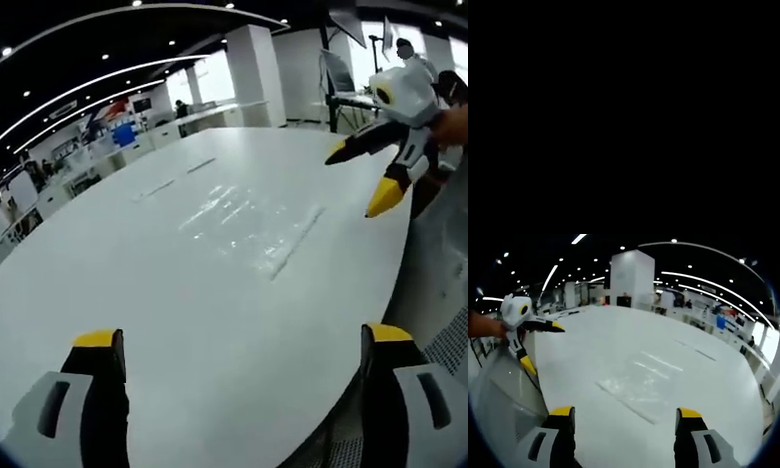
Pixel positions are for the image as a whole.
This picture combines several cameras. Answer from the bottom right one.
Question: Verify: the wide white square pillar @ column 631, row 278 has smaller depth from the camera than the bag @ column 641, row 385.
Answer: nope

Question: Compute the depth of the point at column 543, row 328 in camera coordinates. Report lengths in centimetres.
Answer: 21.5 cm

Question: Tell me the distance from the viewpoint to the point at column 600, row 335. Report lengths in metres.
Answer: 0.465 m

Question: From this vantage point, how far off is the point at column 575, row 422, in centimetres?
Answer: 15.3 cm

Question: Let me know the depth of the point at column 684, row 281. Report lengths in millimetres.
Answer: 3245 mm

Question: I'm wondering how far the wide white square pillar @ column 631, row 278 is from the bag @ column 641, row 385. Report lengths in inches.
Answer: 103.9 in

